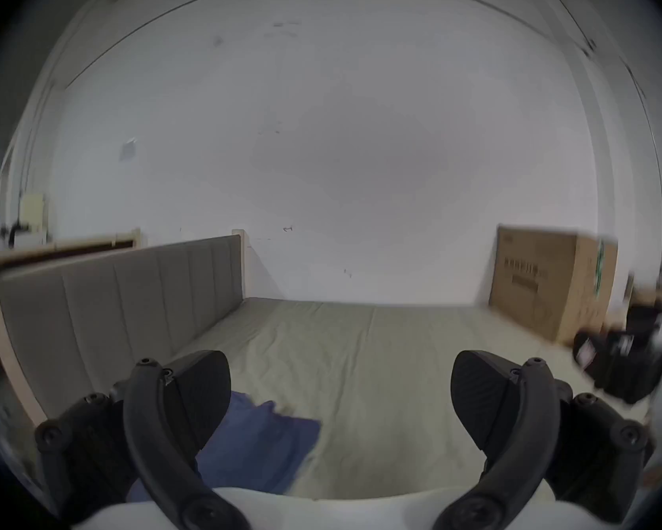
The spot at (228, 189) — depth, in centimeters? 117.7 cm
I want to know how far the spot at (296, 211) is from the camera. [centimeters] 116.7 cm
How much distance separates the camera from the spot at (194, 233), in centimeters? 124.7 cm
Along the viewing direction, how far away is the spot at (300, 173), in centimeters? 112.6 cm
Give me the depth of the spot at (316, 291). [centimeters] 123.7 cm
